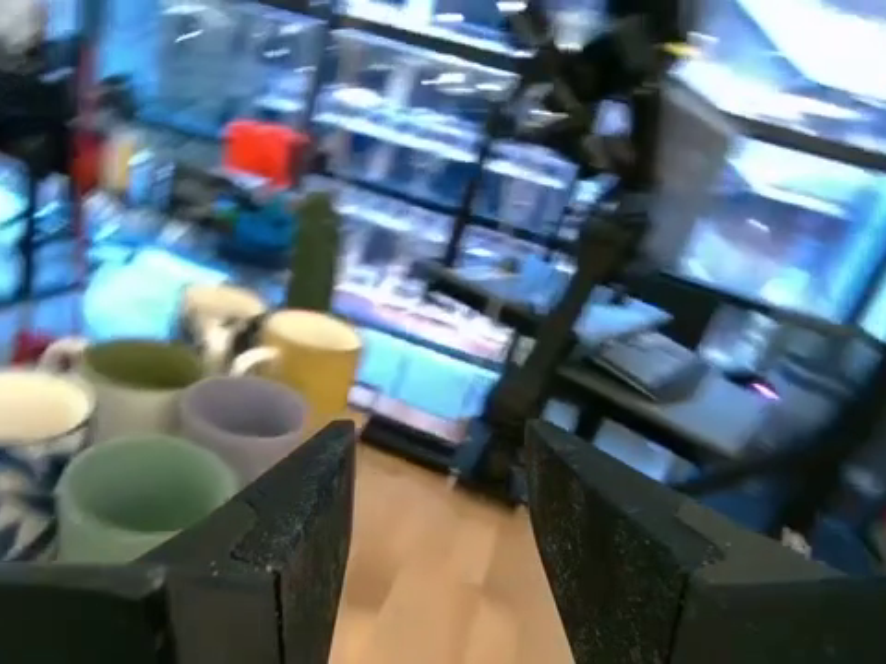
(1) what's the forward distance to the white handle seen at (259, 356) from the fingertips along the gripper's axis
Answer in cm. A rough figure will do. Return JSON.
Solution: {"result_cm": 38}
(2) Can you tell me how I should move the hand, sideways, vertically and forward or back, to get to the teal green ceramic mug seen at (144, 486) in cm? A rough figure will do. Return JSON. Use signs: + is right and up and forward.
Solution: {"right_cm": -15, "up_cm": -15, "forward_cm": 20}
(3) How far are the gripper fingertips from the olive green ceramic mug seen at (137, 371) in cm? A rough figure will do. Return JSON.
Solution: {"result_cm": 42}
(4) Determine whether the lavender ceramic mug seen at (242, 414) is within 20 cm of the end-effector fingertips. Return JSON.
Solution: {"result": false}
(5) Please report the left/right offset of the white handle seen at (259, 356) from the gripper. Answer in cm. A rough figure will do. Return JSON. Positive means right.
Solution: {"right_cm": -12}
